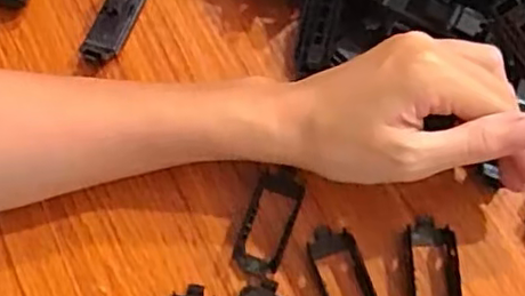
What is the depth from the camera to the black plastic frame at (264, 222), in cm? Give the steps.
Edges: (287, 169), (246, 275)
True size across the view ≈ 5.3 cm
Size in pixels = √((287 - 246)² + (275 - 169)²) = 114 px
Focal length ≈ 700 px
Distance from the camera = focal length × true size / size in pixels = 700 × 5.3 / 114 = 32.5 cm
